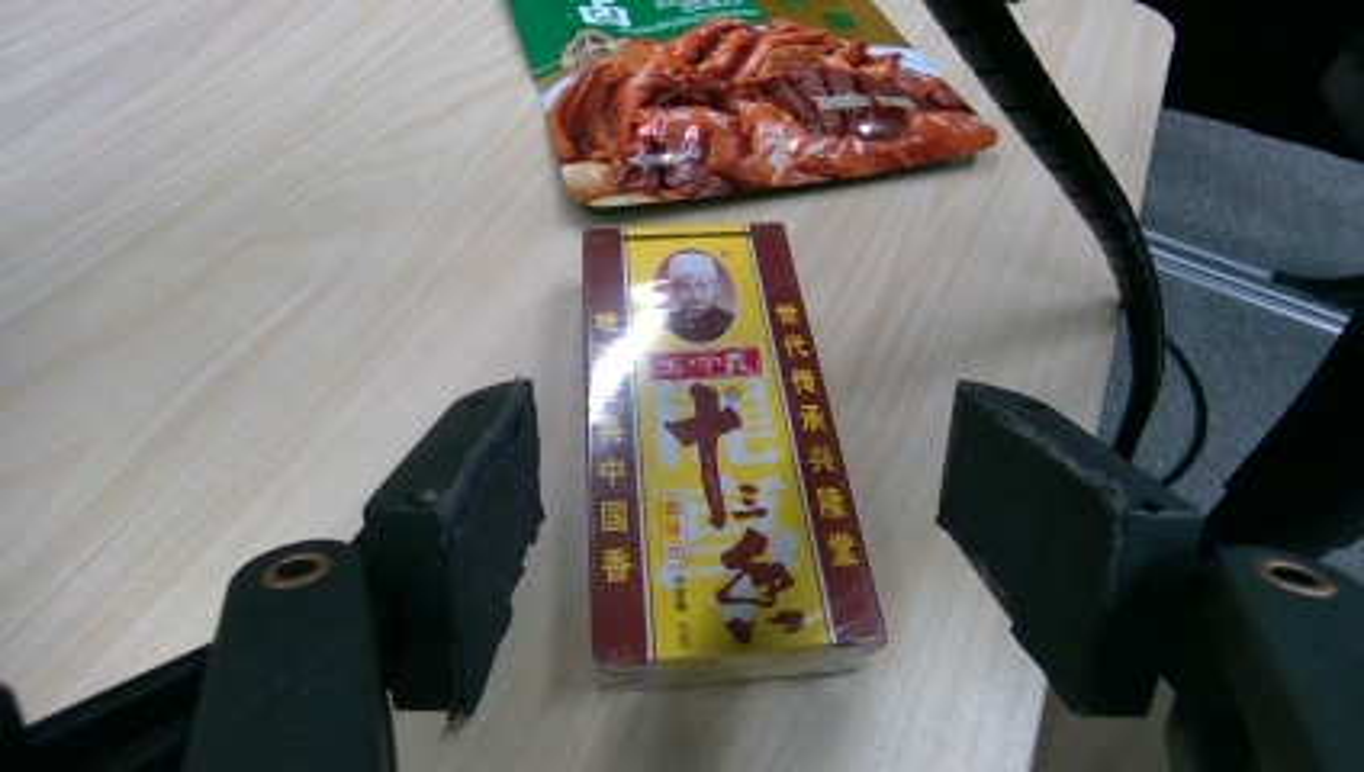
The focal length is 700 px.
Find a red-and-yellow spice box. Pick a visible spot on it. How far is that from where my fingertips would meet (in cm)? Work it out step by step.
Where the fingertips would meet: at (741, 432), depth ≈ 11.4 cm
Red-and-yellow spice box: at (731, 570), depth ≈ 14.3 cm
Ahead = object depth − fingertip depth = 14.3 − 11.4 = 2.9 cm
Right of the fingertips ≈ 0.1 cm
Down from the fingertips ≈ 3.0 cm
Straight-line distance = √(ahead² + right² + down²) = √(2.9² + 0.1² + 3.0²) = 4.2 cm
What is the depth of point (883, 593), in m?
0.167
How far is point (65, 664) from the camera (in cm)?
15.0
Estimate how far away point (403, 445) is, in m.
0.183
